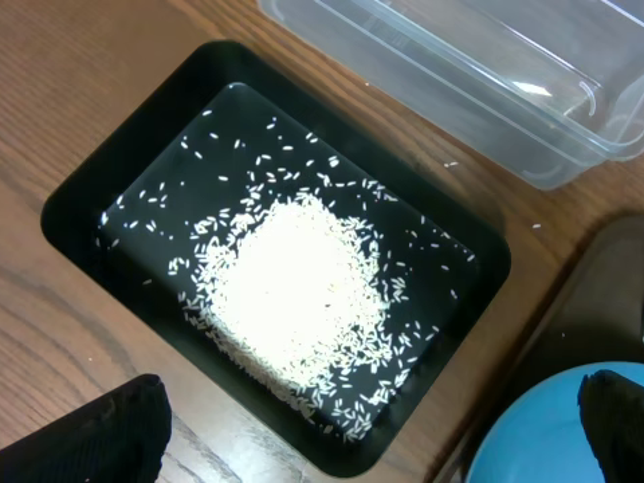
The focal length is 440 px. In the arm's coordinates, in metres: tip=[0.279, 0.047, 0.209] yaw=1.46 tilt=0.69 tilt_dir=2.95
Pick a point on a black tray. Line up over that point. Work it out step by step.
Black tray: pixel (224, 82)
Going straight down, the gripper lands at: (349, 362)
Error right in the picture ≈ -0.103 m
Error up in the picture ≈ 0.212 m
Picture right, in the arm's axes = (cos(yaw), sin(yaw)) = (cos(1.46), sin(1.46)) = (0.111, 0.994)
Picture up, in the arm's axes = (-sin(yaw), cos(yaw)) = (-0.994, 0.111)
Move = error right × picture right + error up × picture up = -0.103 × (0.111, 0.994) + 0.212 × (-0.994, 0.111) = (-0.222, -0.079) m
Goal = tip + move = (0.279, 0.047) + (-0.222, -0.079) = (0.057, -0.032) m
Length of the move = √((-0.222)² + (-0.079)²) = 0.236 m
Lined up already (within 0.02 m)? 0.236 ≥ 0.02, so no
